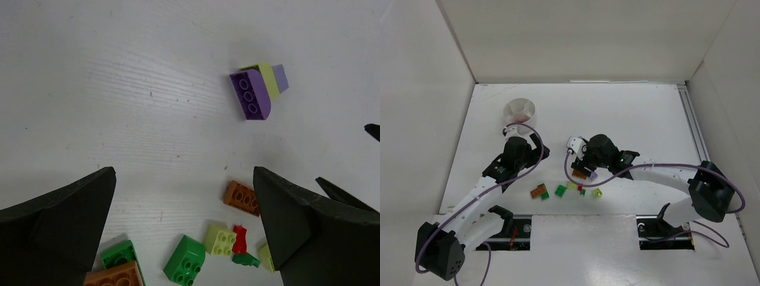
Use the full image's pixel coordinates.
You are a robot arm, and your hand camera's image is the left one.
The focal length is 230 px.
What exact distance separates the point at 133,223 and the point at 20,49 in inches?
7.21

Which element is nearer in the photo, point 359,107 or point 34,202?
point 34,202

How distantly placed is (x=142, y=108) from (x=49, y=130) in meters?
0.084

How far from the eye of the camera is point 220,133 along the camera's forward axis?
287mm

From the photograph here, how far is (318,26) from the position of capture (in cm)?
36.1

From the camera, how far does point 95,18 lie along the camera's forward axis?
0.204 m

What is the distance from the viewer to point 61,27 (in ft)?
0.632

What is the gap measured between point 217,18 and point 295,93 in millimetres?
167

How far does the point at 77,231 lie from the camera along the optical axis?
0.103 meters

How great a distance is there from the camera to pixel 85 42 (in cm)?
20.2

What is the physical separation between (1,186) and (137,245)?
0.442ft

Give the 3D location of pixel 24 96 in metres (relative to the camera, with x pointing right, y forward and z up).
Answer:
(-0.134, 0.185, 0.040)

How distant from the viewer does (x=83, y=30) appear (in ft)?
0.658

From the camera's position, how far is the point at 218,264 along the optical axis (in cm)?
30.7

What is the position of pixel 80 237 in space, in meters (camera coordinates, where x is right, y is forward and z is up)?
(-0.051, 0.105, -0.041)

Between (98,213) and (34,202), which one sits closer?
(34,202)

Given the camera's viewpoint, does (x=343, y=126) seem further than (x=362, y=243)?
Yes

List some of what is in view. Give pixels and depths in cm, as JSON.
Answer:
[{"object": "yellow-green brick", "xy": [219, 240], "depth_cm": 27.8}]
